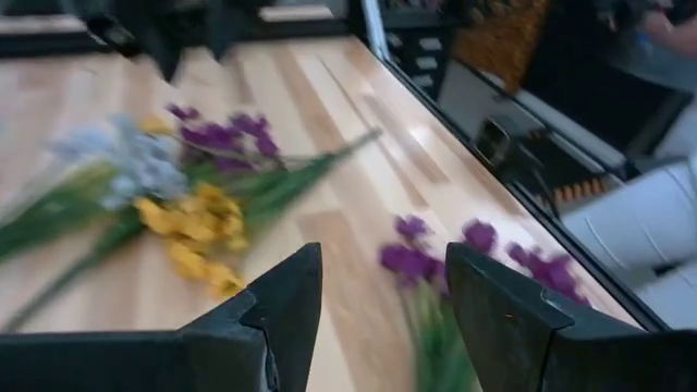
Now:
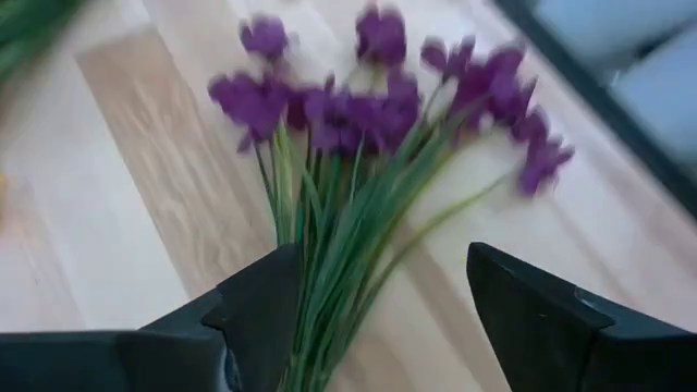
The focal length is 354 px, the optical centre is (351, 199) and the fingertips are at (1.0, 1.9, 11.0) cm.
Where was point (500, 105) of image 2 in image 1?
[557, 285]
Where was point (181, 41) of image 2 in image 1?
[358, 221]
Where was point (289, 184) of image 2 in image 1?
[422, 314]
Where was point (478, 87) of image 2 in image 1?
[545, 274]
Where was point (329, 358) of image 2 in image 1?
out of view
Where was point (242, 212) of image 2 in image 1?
[387, 326]
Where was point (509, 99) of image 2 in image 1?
[563, 284]
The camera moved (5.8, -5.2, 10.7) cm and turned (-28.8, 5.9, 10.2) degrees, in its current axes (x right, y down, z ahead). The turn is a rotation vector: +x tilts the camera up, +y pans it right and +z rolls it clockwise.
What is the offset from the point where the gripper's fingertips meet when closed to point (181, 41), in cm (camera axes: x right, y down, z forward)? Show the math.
Same point in image 1: (358, 221)
Lens distortion: small
With the camera's turn undone = (358, 221) rotated by (28.8, -5.9, -10.2) degrees = (307, 34)
Disparity in x = 307 - 181 = 126 px
Pixels from centre = 307 - 351 = -44 px
Depth = (focal length * move right - pixels from centre * move ahead) / disparity = (354 * 5.8 - (-44) * 10.7) / 126 = (2053.2 - (-470.8)) / 126 = 2524 / 126 = 20.0 cm
Right of the camera: about -9.8 cm
Down from the camera: about -9.0 cm
From the fingertips = (right, down, depth) - fingertips = (-9.8, -9.0, 20.0) - (1.0, 1.9, 11.0) = (-10.8, -10.9, 9.0) cm
Between the fingers? no
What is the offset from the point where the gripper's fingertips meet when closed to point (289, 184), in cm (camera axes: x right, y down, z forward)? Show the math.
Same point in image 1: (422, 314)
Lens distortion: small
With the camera's turn undone = (422, 314) rotated by (28.8, -5.9, -10.2) degrees = (386, 121)
Disparity in x = 386 - 289 = 97 px
Pixels from centre = 386 - 351 = 35 px
Depth = (focal length * move right - pixels from centre * move ahead) / disparity = (354 * 5.8 - 35 * 10.7) / 97 = (2053.2 - 374.5) / 97 = 1678.7 / 97 = 17.3 cm
Right of the camera = (x - centre x) * depth / focal length = (289 - 351) * 17.3 / 354 = -3.0 cm
Down from the camera = (y - centre y) * depth / focal length = (184 - 199) * 17.3 / 354 = -0.7 cm
From the fingertips = (right, down, depth) - fingertips = (-3.0, -0.7, 17.3) - (1.0, 1.9, 11.0) = (-4.0, -2.6, 6.3) cm
Between the fingers? no
